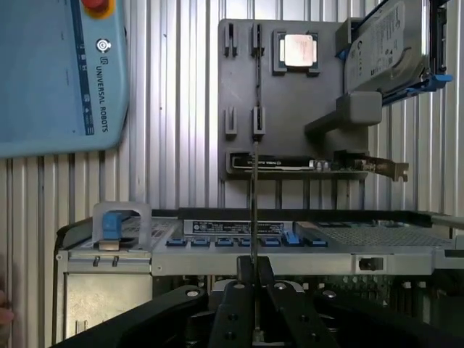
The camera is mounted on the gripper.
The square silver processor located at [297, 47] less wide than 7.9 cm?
Yes
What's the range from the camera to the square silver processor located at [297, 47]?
The square silver processor located at [297, 47] appears at a camera distance of 37.1 cm.
